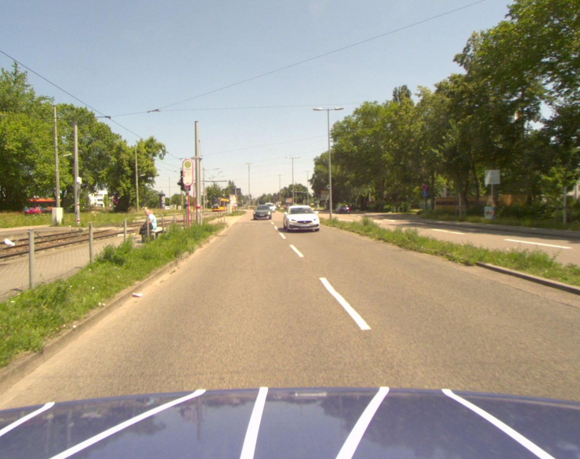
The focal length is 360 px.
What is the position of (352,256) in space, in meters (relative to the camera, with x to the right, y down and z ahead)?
(1.77, 0.78, 10.62)

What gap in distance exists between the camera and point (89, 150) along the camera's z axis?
5310 cm

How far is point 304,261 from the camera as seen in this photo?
10.0m

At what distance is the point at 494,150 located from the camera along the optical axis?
33.2 m

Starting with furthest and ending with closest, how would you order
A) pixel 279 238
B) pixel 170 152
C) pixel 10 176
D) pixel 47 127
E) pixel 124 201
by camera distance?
pixel 170 152, pixel 124 201, pixel 47 127, pixel 10 176, pixel 279 238

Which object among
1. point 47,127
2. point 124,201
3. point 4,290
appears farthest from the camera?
point 124,201

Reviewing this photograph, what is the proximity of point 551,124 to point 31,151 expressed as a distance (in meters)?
52.4

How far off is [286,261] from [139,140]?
175ft

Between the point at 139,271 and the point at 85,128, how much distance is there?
2474 inches

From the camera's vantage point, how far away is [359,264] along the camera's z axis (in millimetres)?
9447

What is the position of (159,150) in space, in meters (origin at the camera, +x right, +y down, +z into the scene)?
(-22.13, -13.38, 58.09)

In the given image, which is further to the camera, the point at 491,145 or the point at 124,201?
the point at 124,201

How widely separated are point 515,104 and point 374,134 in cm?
3026

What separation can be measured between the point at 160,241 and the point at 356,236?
8565 mm

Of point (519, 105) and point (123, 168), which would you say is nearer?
point (519, 105)

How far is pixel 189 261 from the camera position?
1082cm

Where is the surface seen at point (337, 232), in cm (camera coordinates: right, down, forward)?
(236, 13, 1860)

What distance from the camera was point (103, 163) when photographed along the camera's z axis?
65837 mm

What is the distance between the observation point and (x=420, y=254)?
1060cm

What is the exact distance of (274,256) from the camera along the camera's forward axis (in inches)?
435

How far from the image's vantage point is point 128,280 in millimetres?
6884

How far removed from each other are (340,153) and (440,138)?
90.7 ft

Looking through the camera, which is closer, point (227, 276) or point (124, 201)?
point (227, 276)
